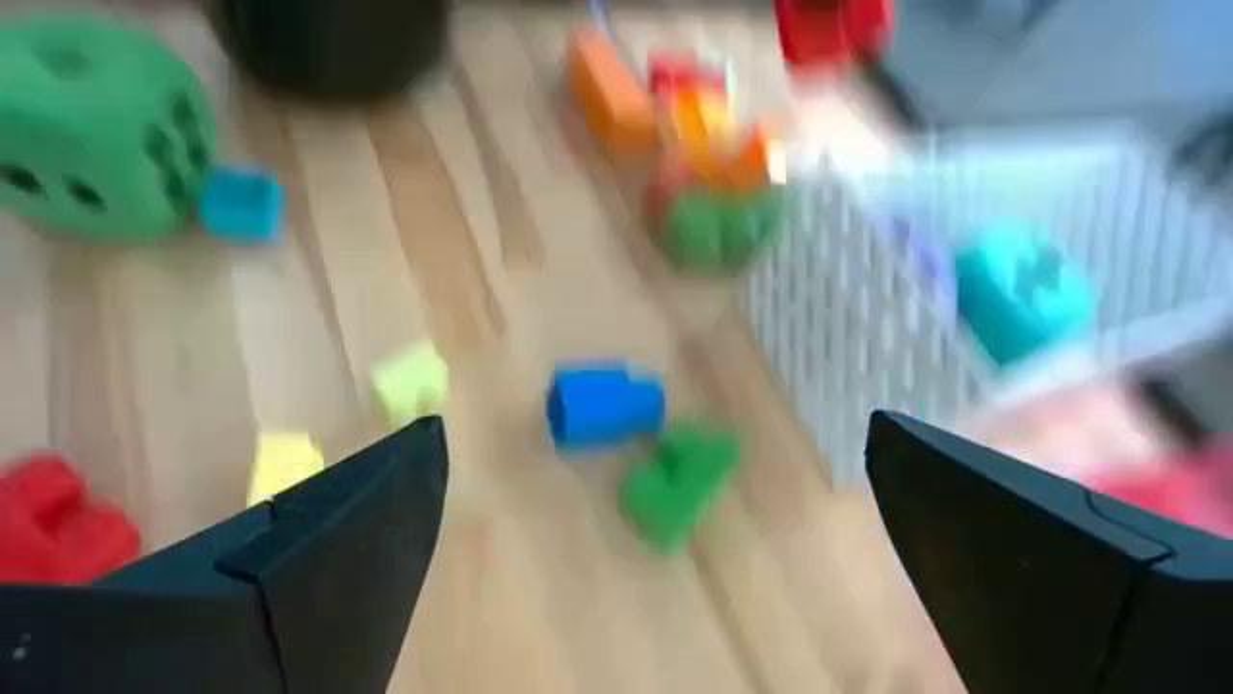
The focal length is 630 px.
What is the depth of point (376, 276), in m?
0.356
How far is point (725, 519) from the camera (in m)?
0.333
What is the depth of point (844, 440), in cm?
34.6
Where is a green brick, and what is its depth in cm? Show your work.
Location: (669, 490)
Edge pixels: (640, 532), (713, 426)
Size in the image = sqrt((713 - 640)**2 + (532 - 426)**2) = 129 px
Real size ~ 6.5 cm
Distance from the camera = focal length * real size / size in the image = 630 * 6.5 / 129 = 31.7 cm
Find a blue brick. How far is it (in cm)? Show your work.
Location: (241, 199)
Edge pixels: (239, 239), (244, 170)
Size in the image = sqrt((244 - 239)**2 + (239 - 170)**2) = 69 px
Real size ~ 3.9 cm
Distance from the camera = focal length * real size / size in the image = 630 * 3.9 / 69 = 35.6 cm
